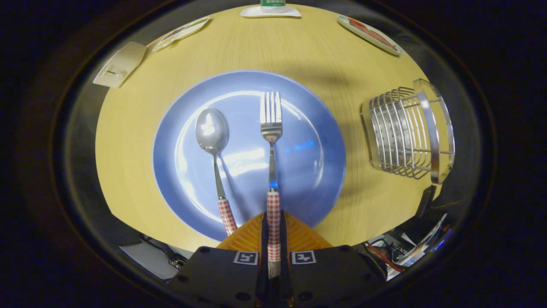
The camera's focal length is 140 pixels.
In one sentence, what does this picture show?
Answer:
It shows a gripper at a table with a spoon and a fork on a blue plate, next to a metal wire basket.
Can you tell me which is farther away, the spot at (x=236, y=223) or the spot at (x=319, y=245)?
Answer:
the spot at (x=236, y=223)
Depth estimate for the blue plate near (x=179, y=128), please. Roughly is fine. Don't use digits.
Answer:
five inches
I want to know how far the fork near (x=270, y=128) is from the camera. Roughly is fine. Don't use digits.
Answer:
five inches
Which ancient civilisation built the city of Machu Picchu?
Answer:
The Inca
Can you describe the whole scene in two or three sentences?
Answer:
A spoon and a fork with red-and-white patterned handles lie on a blue plate on a light wooden-looking table, with the gripper reaching in from the bottom. A silver wire basket lies to the right of the plate, and a few other items sit near the table's far edge. The view is rounded by a wide-angle lens with dark edges.
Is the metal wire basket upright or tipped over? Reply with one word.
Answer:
Tipped
